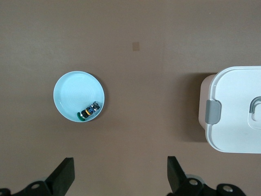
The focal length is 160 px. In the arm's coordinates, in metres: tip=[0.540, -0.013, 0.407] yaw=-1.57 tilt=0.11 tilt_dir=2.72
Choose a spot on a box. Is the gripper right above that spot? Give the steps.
Box: at (236, 110)
Going straight down, the gripper lands at: (134, 95)
Offset right in the picture ~ 0.276 m
Offset up in the picture ~ -0.020 m
Picture right, in the arm's axes = (cos(yaw), sin(yaw)) = (cos(-1.57), sin(-1.57)) = (0.001, -1.000)
Picture up, in the arm's axes = (-sin(yaw), cos(yaw)) = (1.000, 0.001)
Move = offset right * picture right + offset up * picture up = 0.276 * (0.001, -1.000) + (-0.020) * (1.000, 0.001) = (-0.020, -0.276) m
Target = tip + move = (0.540, -0.013) + (-0.020, -0.276) = (0.520, -0.289) m
Length of the move = sqrt((-0.020)**2 + (-0.276)**2) = 0.277 m
Lined up (within 0.02 m)? 0.277 >= 0.02, so no
